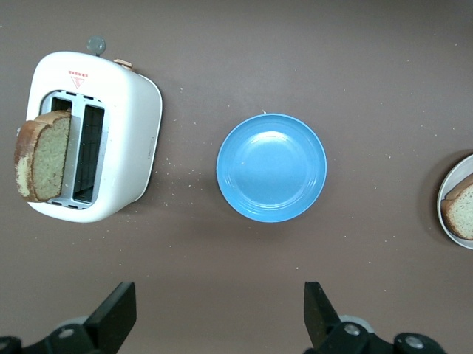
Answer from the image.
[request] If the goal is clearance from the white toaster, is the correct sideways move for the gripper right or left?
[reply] right
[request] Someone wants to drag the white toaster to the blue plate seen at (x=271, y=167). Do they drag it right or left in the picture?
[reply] right
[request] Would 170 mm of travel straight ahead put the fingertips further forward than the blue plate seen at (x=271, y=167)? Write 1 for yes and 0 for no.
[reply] 0
